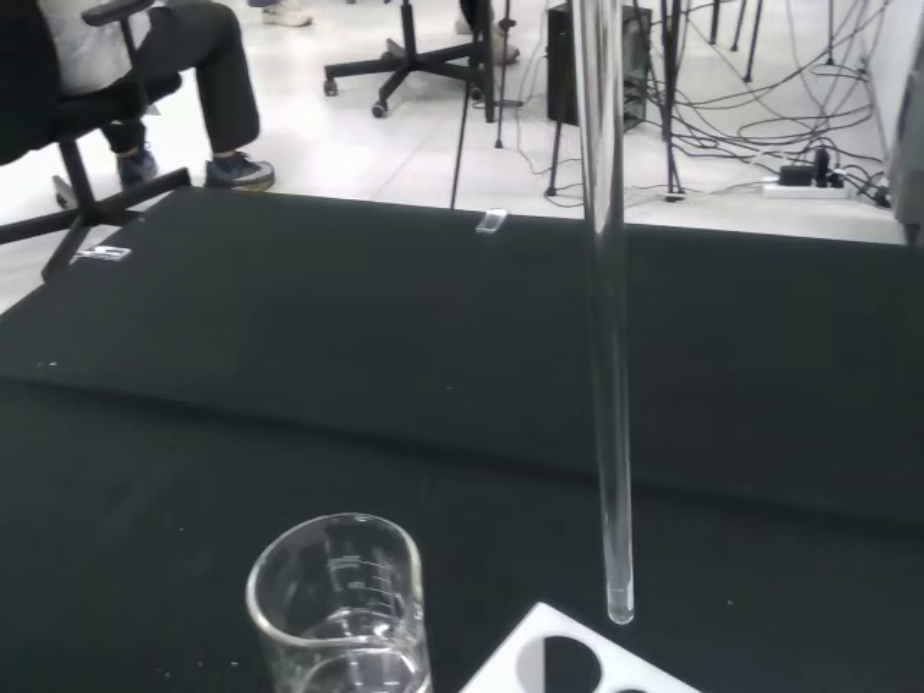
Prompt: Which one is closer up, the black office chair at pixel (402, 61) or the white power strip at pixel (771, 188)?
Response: Of the black office chair at pixel (402, 61) and the white power strip at pixel (771, 188), the lower depth value goes to the white power strip.

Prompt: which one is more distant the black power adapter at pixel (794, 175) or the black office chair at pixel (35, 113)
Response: Of the black power adapter at pixel (794, 175) and the black office chair at pixel (35, 113), the one sitting further away is the black power adapter.

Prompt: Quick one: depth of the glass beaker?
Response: The distance between the lens and the glass beaker is 15.6 in.

